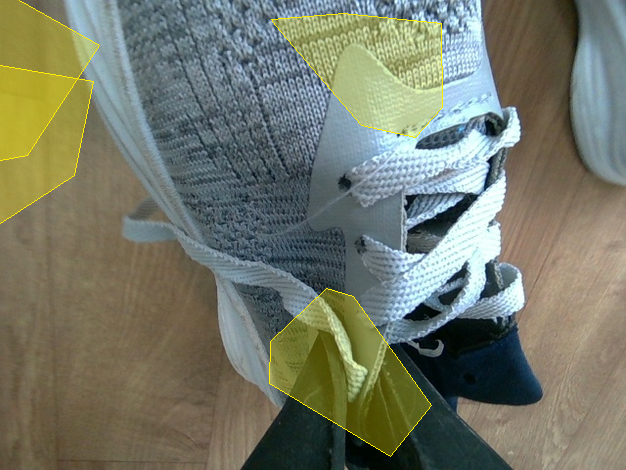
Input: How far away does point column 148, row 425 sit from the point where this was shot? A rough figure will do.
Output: about 30 cm
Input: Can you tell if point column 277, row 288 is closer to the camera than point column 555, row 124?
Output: yes
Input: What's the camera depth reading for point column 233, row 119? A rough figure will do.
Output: about 7 cm
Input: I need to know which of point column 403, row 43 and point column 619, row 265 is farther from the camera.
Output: point column 619, row 265
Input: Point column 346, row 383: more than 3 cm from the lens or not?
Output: yes
